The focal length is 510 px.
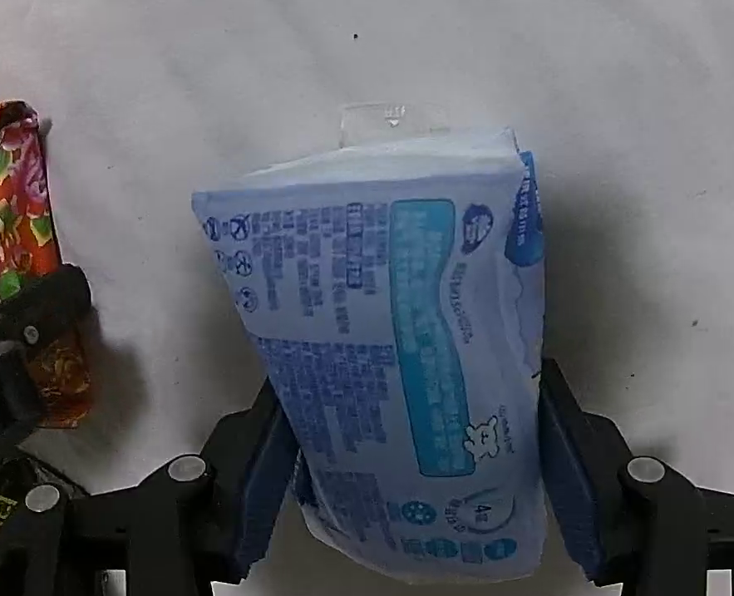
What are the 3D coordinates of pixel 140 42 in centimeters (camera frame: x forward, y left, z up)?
(11.1, 6.1, 6.3)

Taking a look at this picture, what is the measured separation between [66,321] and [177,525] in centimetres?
8.1

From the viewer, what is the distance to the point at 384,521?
101 mm

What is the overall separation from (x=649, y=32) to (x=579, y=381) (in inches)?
3.11

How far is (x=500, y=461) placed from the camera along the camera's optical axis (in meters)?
0.092

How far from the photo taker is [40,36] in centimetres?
11.8

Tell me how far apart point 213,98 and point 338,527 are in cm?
10.1

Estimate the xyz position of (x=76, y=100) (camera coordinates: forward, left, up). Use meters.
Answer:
(0.119, 0.084, 0.052)

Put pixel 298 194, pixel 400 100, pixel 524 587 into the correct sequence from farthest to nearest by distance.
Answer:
pixel 524 587
pixel 400 100
pixel 298 194

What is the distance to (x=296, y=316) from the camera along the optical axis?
3.45 inches

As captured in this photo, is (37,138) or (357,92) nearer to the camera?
(357,92)

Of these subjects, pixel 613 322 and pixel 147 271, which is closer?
pixel 613 322

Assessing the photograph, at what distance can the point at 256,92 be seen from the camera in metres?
0.108

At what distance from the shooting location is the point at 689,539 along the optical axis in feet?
0.189

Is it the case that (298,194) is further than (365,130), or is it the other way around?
(365,130)

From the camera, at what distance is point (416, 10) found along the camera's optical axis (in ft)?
0.314

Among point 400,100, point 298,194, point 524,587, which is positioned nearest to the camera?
point 298,194

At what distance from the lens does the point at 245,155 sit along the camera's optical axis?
112 millimetres

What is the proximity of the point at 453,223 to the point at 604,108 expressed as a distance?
0.047 m

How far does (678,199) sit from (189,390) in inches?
5.09

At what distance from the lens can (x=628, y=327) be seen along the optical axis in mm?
102

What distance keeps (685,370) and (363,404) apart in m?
0.074

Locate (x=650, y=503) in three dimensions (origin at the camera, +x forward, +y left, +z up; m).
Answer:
(0.066, -0.043, -0.034)
